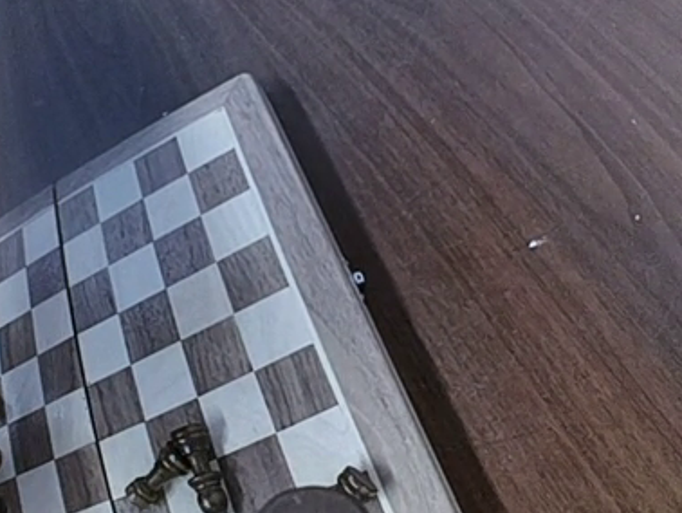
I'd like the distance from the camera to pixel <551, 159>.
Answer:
approx. 299 millimeters
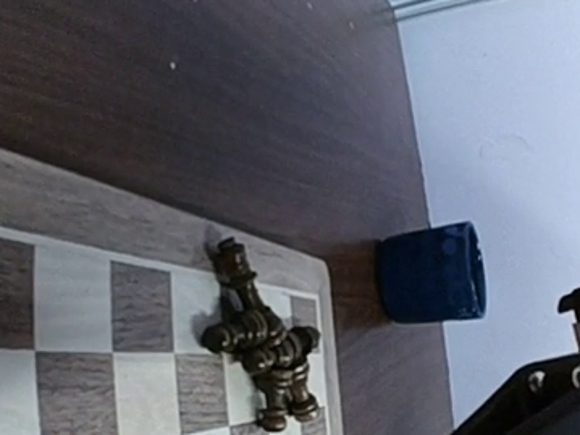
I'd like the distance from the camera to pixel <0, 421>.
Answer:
approx. 121 millimeters
